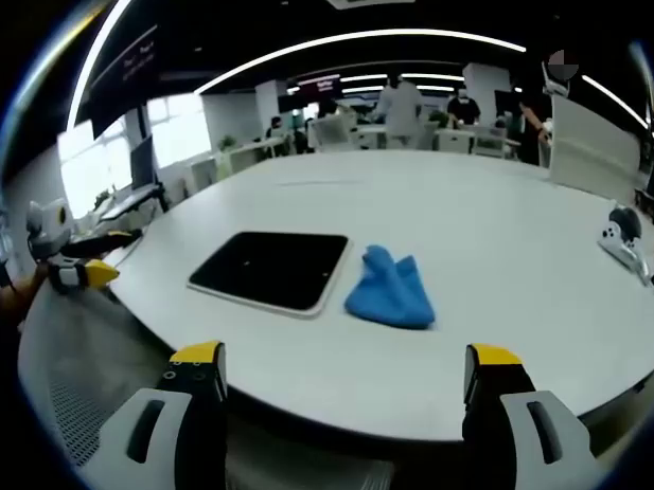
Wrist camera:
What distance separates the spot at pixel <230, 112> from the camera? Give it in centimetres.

It's roughly 528.7 cm from the lens.

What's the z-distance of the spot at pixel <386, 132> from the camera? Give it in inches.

About 94.1 in.

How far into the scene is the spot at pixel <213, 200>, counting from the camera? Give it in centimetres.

Roughly 71.1 cm from the viewpoint.

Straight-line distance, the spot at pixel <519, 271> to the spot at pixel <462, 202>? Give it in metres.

~0.250 m

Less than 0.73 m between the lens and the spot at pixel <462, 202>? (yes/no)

Yes.

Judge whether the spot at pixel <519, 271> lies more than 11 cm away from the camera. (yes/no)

Yes.

